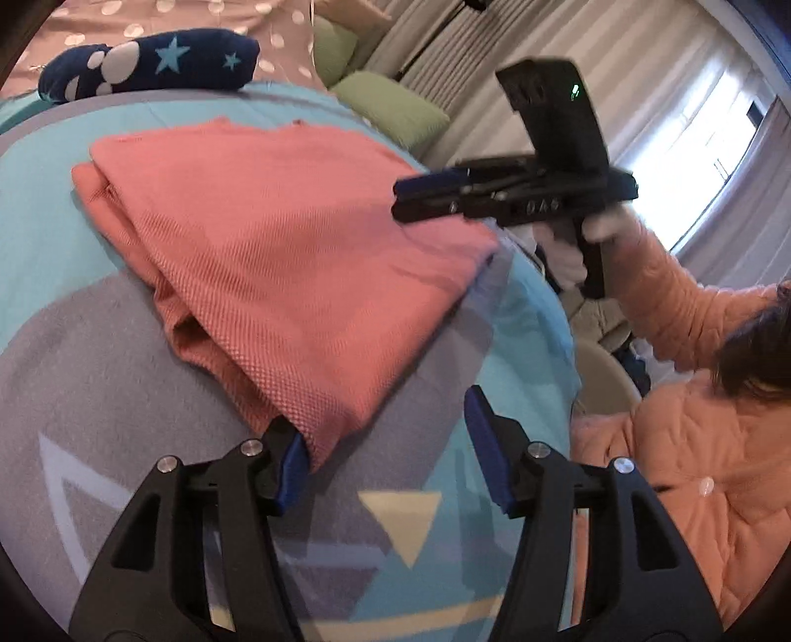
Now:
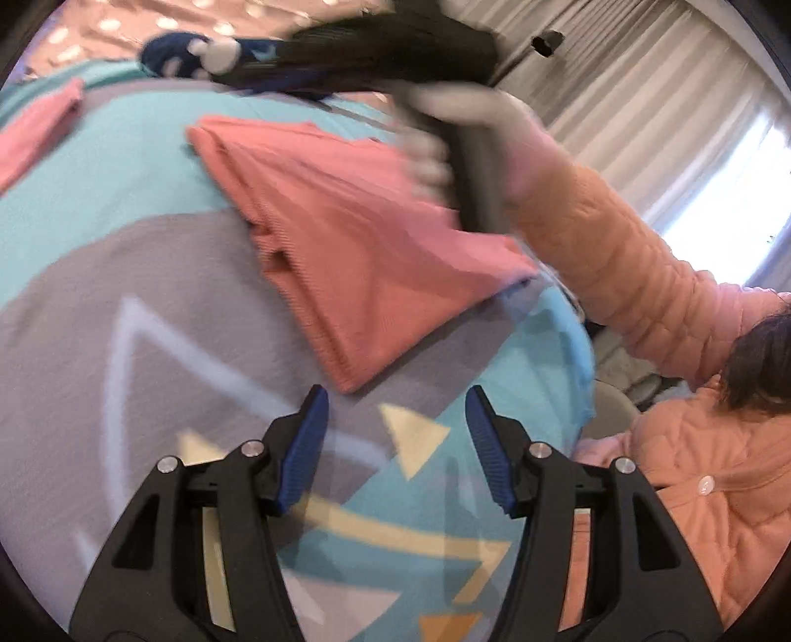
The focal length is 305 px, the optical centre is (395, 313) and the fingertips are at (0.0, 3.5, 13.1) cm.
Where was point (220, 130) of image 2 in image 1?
[109, 160]
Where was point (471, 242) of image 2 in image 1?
[428, 231]
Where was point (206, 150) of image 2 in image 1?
[92, 194]
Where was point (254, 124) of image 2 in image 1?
[154, 135]
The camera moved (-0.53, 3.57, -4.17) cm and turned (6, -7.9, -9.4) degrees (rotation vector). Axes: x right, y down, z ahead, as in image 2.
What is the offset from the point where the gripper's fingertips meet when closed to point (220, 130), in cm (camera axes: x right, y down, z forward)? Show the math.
In image 1: (109, 160)
Lens distortion: too large to triangulate
Estimated depth ≈ 19.0 cm
Right of the camera ≈ -14.7 cm
Down from the camera ≈ -15.4 cm
From the fingertips = (right, down, depth) − fingertips = (-14.7, -15.4, 19.0) − (0.0, 3.5, 13.1) = (-14.7, -18.9, 5.9) cm
Between the fingers? no
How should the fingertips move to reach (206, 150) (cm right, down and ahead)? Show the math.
In image 1: (92, 194)
Lens distortion: too large to triangulate
Estimated depth ≈ 16.5 cm
Right of the camera ≈ -13.6 cm
Down from the camera ≈ -11.7 cm
From the fingertips = (right, down, depth) − fingertips = (-13.6, -11.7, 16.5) − (0.0, 3.5, 13.1) = (-13.6, -15.2, 3.4) cm
Between the fingers? no
